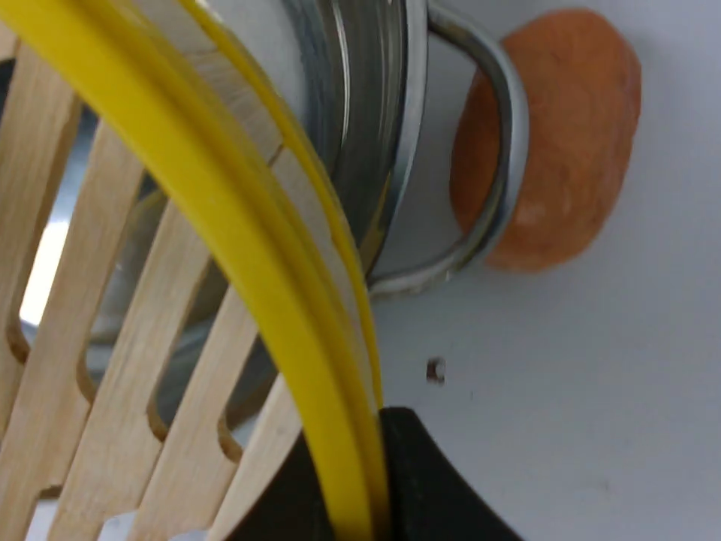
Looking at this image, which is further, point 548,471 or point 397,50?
point 548,471

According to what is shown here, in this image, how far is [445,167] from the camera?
0.277 m

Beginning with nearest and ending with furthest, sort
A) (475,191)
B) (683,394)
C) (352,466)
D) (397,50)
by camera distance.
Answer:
(352,466)
(397,50)
(475,191)
(683,394)

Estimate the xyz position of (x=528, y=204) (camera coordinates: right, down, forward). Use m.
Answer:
(0.053, -0.021, 0.218)

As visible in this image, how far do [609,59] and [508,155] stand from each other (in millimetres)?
54

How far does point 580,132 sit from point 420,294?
9.1cm

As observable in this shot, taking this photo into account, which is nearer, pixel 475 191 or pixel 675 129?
pixel 475 191

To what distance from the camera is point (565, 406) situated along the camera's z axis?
0.892 ft

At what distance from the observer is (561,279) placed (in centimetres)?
27.3

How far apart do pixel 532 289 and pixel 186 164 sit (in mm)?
228

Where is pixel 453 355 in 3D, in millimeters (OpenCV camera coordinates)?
(37, 34, 276)

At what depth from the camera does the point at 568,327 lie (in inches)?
10.72

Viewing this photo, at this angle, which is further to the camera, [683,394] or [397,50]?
[683,394]

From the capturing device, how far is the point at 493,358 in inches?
10.80

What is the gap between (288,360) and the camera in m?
0.070

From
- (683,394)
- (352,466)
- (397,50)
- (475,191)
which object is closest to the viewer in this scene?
(352,466)

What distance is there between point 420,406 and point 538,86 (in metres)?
0.130

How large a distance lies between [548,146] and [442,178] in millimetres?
66

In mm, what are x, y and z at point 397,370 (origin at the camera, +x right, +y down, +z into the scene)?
(15, 41, 277)

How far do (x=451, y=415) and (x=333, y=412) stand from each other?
0.684ft

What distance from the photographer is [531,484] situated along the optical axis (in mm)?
273

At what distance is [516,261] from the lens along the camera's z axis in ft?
0.772

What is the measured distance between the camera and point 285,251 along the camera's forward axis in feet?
0.221
